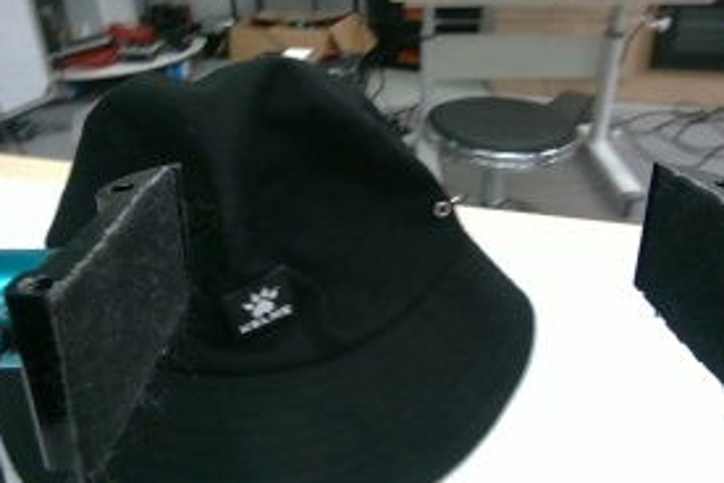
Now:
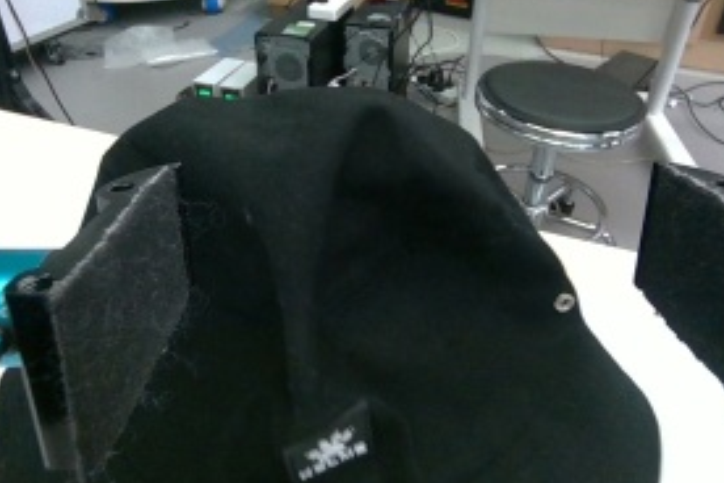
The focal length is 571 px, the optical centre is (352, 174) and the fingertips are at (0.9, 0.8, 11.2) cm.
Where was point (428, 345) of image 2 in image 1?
[338, 242]
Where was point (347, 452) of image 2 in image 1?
[276, 312]
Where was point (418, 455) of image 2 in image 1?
[332, 316]
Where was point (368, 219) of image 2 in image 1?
[284, 148]
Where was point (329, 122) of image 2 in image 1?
[248, 72]
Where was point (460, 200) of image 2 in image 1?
[347, 124]
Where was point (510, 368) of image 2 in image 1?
[402, 258]
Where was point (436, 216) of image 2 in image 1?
[333, 141]
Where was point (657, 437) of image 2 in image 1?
[530, 318]
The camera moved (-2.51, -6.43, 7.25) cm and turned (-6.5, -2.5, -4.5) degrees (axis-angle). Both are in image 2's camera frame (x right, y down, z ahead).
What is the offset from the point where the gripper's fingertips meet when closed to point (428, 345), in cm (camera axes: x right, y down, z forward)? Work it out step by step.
Match in image 1: (338, 242)
Lens distortion: small
Without the rotation = (338, 242) rotated by (6.5, 2.5, 4.5) degrees = (360, 177)
Shift in y = 177 - 345 = -168 px
Pixels from centre = 177 - 174 = 3 px
Depth = (focal length * move down - pixels from centre * move ahead) / shift = (571 * (-6.43) - 3 * 7.25) / (-168) = (-3671.53 - 21.75) / (-168) = -3693.28 / (-168) = 22.0 cm
Right of the camera = (x - centre x) * depth / focal length = (428 - 352) * 22.0 / 571 = 2.9 cm
Down from the camera = (y - centre y) * depth / focal length = (345 - 174) * 22.0 / 571 = 6.6 cm
Offset = (right, down, depth) - fingertips = (2.9, 6.6, 22.0) - (0.9, 0.8, 11.2) = (2.0, 5.8, 10.8) cm
Between the fingers? no
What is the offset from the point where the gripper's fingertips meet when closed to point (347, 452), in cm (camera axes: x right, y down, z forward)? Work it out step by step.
Match in image 1: (276, 312)
Lens distortion: small
Without the rotation = (276, 312) rotated by (6.5, 2.5, 4.5) degrees = (295, 239)
Shift in y = 239 - 452 = -213 px
Pixels from centre = 239 - 174 = 65 px
Depth = (focal length * move down - pixels from centre * move ahead) / shift = (571 * (-6.43) - 65 * 7.25) / (-213) = (-3671.53 - 471.25) / (-213) = -4142.78 / (-213) = 19.4 cm
Right of the camera = (x - centre x) * depth / focal length = (347 - 352) * 19.4 / 571 = -0.2 cm
Down from the camera = (y - centre y) * depth / focal length = (452 - 174) * 19.4 / 571 = 9.4 cm
Offset = (right, down, depth) - fingertips = (-0.2, 9.4, 19.4) - (0.9, 0.8, 11.2) = (-1.1, 8.6, 8.2) cm
Between the fingers? no
